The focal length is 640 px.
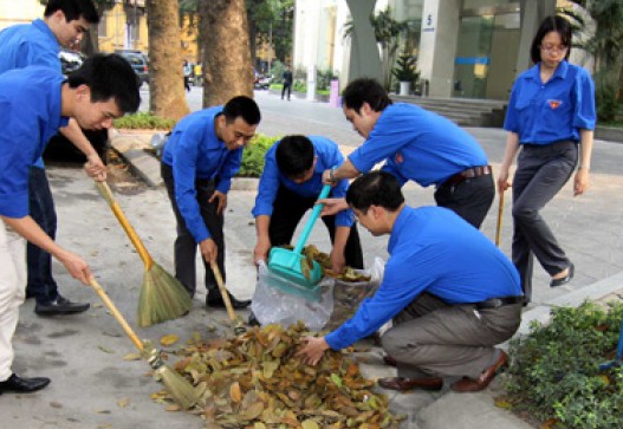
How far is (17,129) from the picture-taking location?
7.79 ft

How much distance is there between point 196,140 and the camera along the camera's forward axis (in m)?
3.71

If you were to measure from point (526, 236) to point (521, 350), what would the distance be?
124 centimetres

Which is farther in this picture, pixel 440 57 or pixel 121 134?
pixel 440 57

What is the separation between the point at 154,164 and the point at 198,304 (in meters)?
4.53

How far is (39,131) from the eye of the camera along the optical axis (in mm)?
2498

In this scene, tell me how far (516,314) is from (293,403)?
3.58 feet

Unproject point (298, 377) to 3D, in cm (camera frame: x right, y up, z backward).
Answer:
(-6, -78, -304)

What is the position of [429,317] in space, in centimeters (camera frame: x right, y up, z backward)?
(54, -47, -294)

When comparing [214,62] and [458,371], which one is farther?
[214,62]

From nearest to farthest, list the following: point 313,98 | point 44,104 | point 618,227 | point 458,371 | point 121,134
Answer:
1. point 44,104
2. point 458,371
3. point 618,227
4. point 121,134
5. point 313,98

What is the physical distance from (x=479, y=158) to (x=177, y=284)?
190cm

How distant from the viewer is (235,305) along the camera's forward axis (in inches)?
164

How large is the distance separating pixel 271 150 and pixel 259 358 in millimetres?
1266

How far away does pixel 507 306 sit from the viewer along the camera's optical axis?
290 cm

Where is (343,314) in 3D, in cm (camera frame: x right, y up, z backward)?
(18, -57, -360)

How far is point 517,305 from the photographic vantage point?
292 cm

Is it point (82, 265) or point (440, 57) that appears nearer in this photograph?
point (82, 265)

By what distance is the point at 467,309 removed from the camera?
9.50 feet

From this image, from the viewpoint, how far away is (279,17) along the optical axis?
163 ft

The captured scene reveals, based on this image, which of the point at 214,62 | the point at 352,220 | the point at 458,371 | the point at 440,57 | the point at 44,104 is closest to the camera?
the point at 44,104

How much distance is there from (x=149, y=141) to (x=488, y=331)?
26.6 feet

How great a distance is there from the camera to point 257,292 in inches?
146
